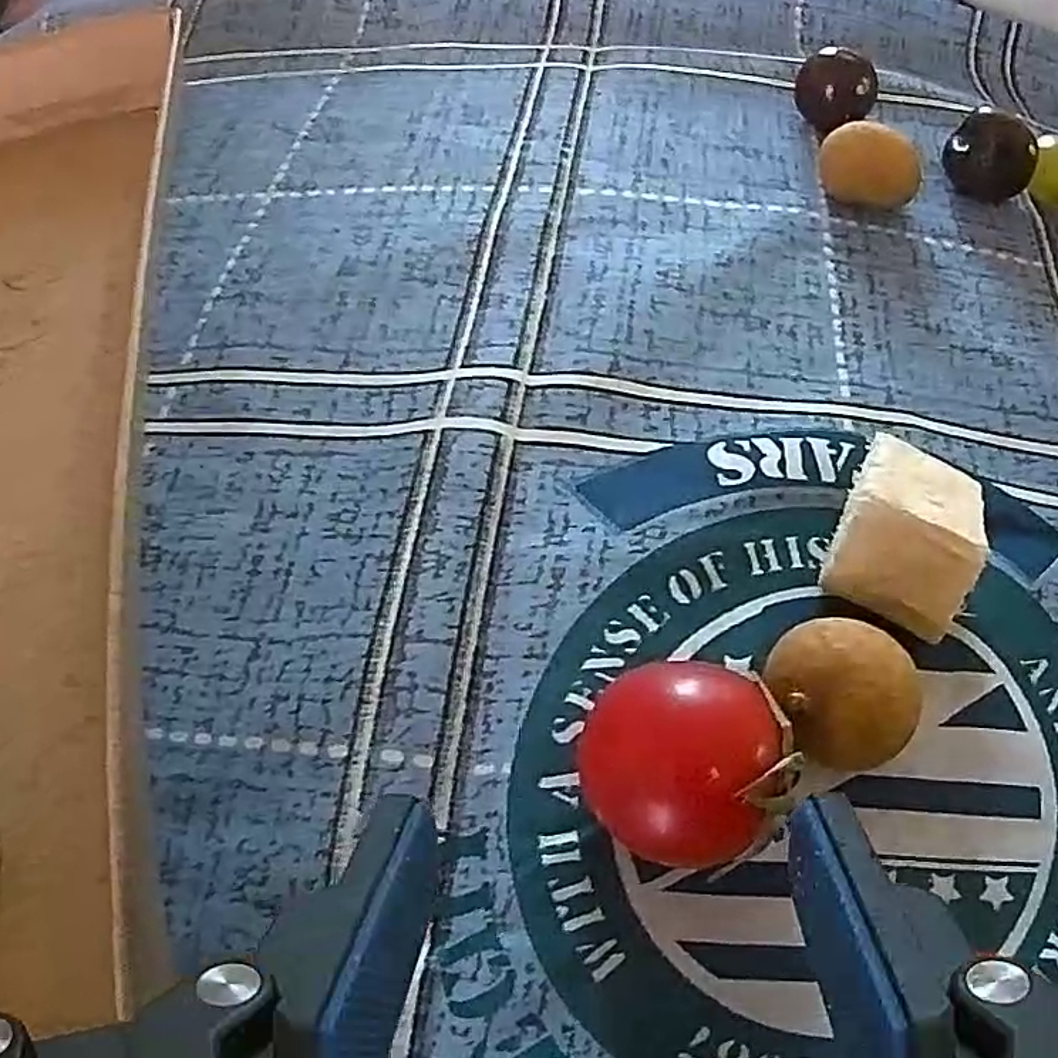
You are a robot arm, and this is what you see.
1. Ignore everything else; how wide is the red tomato at (673, 748)?
[A] 2.8 cm
[B] 6.0 cm
[C] 13.0 cm
[D] 1.3 cm
[A]
2. whats closer to the camera the blue plaid cloth or the pale chunk at (910, 536)
[A] the pale chunk
[B] the blue plaid cloth
[A]
